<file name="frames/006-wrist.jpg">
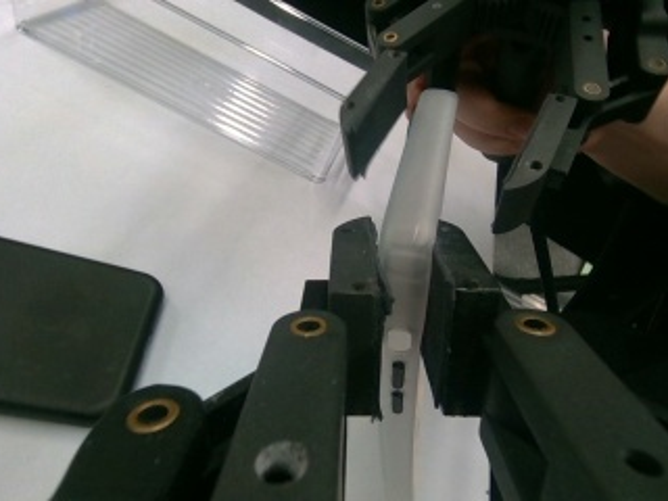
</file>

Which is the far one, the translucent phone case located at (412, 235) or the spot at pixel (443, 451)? the spot at pixel (443, 451)
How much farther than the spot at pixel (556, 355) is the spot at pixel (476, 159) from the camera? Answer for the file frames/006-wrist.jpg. 416 mm
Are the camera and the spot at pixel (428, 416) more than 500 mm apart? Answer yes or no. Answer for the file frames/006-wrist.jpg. no
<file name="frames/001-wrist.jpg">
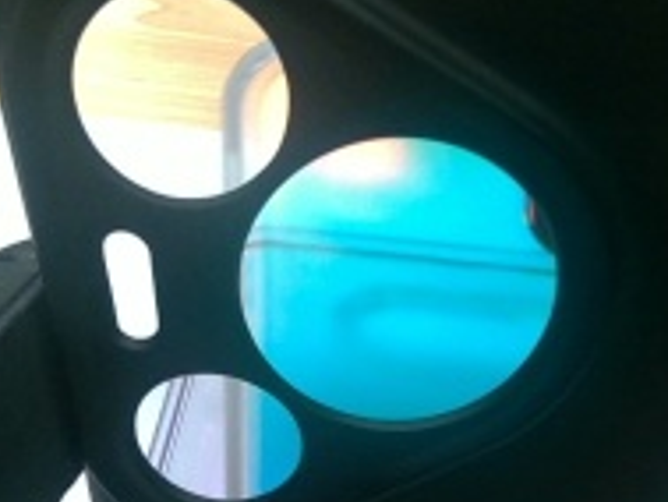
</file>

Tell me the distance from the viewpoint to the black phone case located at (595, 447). 82 mm
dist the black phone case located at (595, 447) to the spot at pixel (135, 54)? 281 mm
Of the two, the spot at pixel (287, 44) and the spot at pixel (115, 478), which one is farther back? the spot at pixel (115, 478)
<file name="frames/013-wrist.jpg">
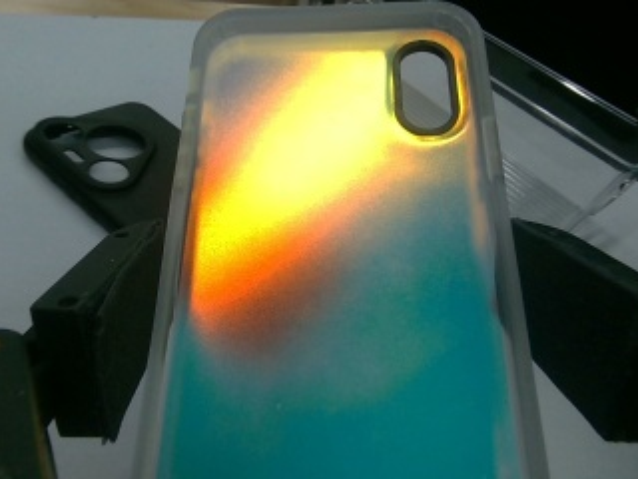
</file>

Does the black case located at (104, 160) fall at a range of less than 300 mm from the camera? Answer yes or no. yes
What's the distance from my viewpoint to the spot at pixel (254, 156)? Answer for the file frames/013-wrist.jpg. 89 mm
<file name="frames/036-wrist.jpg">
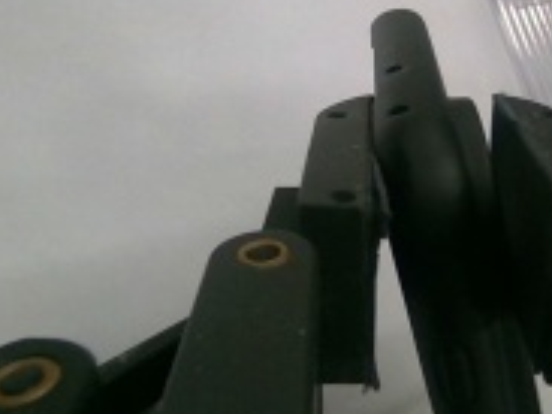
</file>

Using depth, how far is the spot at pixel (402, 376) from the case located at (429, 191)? 177 mm
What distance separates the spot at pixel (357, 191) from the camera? 81 mm
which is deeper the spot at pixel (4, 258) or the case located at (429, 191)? the spot at pixel (4, 258)
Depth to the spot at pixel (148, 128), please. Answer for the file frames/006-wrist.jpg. 317 mm
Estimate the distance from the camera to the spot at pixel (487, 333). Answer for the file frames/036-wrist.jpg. 93 mm
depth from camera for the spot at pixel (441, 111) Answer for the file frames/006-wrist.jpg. 106 mm
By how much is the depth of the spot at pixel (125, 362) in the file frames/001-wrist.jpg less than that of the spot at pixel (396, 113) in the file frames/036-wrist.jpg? 20 mm
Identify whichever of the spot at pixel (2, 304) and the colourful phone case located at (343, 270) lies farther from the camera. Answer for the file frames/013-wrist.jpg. the spot at pixel (2, 304)
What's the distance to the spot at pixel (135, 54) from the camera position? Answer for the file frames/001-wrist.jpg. 320 mm
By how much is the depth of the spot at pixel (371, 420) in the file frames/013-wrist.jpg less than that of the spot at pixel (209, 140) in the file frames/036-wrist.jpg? 154 mm
